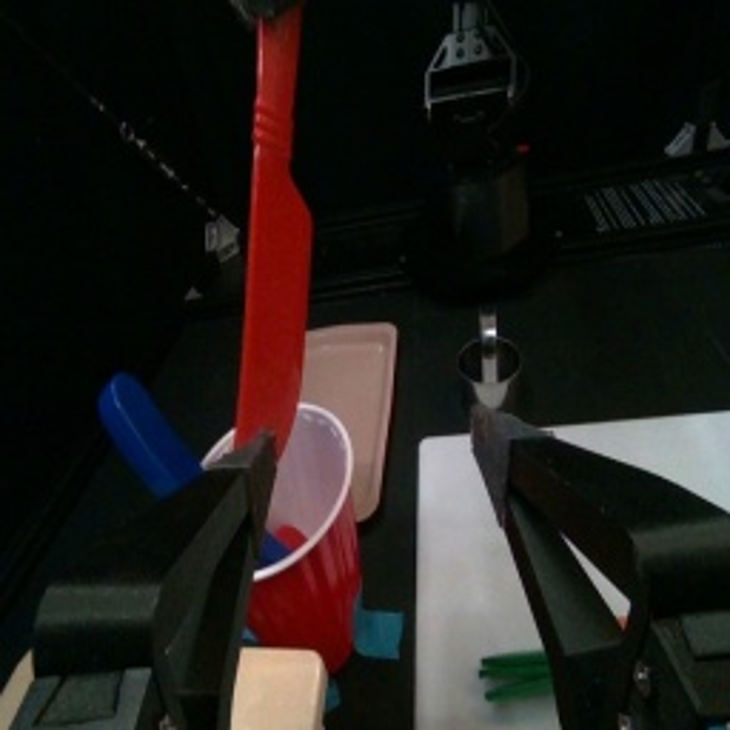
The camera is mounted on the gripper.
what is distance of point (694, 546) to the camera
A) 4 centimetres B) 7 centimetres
B
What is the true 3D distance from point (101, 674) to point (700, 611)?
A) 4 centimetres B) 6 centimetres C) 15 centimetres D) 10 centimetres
D
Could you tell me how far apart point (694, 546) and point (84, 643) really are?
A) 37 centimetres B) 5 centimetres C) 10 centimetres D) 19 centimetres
C
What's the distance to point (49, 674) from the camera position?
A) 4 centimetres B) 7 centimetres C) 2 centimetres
B
